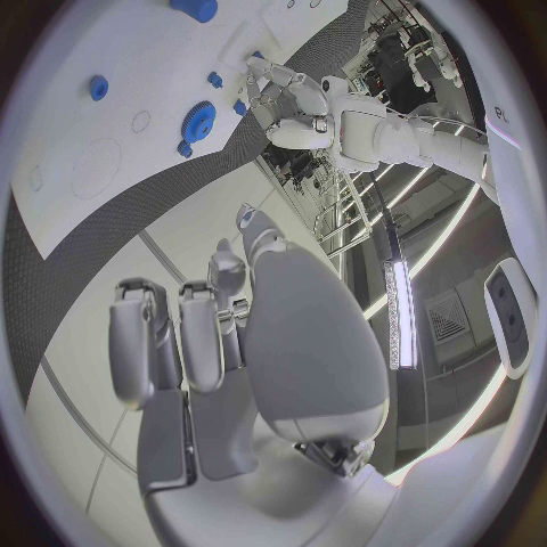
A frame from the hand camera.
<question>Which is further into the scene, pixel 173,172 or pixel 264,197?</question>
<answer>pixel 264,197</answer>
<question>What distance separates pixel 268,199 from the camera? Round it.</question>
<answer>139 cm</answer>
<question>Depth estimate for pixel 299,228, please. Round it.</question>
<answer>137 cm</answer>
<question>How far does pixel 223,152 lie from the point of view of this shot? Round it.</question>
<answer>38 cm</answer>
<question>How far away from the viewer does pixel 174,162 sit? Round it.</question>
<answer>22 cm</answer>
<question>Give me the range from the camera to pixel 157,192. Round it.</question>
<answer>25 cm</answer>
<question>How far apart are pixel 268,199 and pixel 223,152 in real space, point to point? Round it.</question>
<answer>106 cm</answer>
